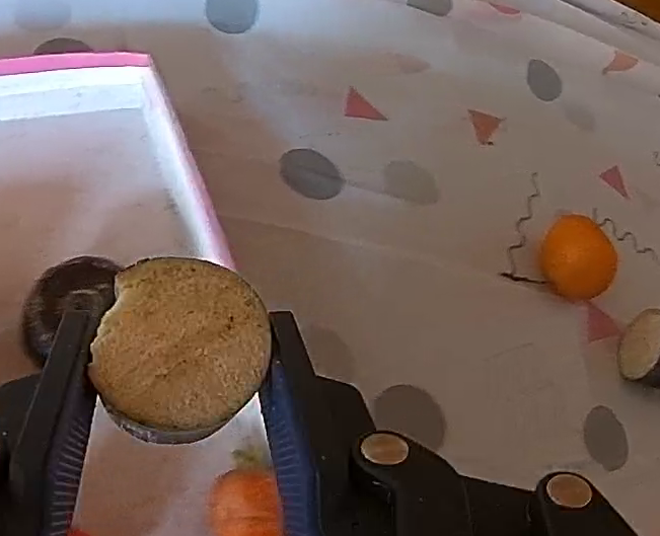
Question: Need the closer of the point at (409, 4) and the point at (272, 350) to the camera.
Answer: When the point at (409, 4) and the point at (272, 350) are compared by distance to the camera, the closer is the point at (272, 350).

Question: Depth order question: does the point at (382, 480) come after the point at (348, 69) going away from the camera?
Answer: Nope

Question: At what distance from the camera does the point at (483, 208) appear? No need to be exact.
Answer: The point at (483, 208) is at a depth of 31 cm.

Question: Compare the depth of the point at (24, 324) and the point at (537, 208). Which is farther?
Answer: For the point at (24, 324) versus the point at (537, 208), the deeper object is the point at (537, 208).

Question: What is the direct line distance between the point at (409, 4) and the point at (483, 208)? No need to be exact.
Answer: As the crow flies, the point at (409, 4) to the point at (483, 208) is 15 cm.

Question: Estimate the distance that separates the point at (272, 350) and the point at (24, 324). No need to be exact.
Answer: In the real scene, the point at (272, 350) and the point at (24, 324) are separated by 11 cm, point to point.

